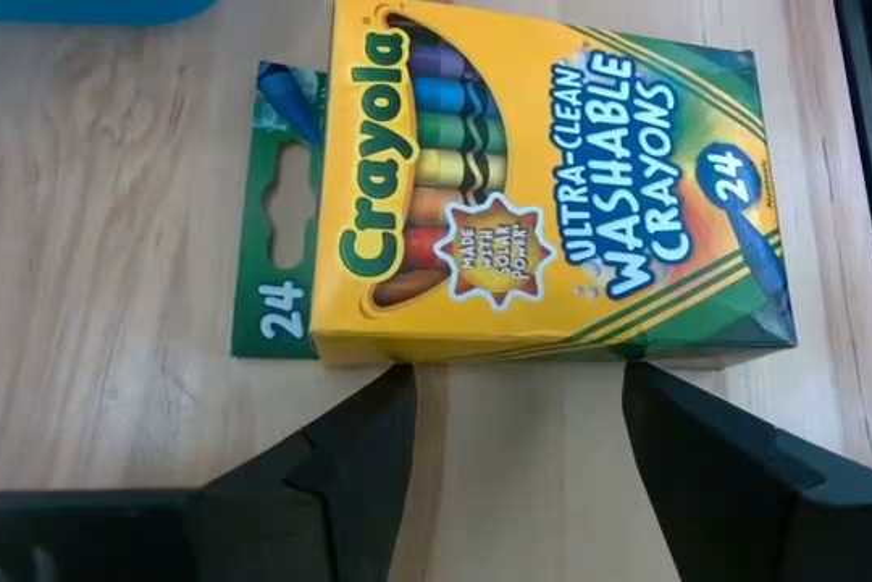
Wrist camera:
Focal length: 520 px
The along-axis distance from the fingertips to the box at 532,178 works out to 0.8 centimetres.
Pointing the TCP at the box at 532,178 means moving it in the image up.
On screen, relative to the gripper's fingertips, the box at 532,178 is higher.
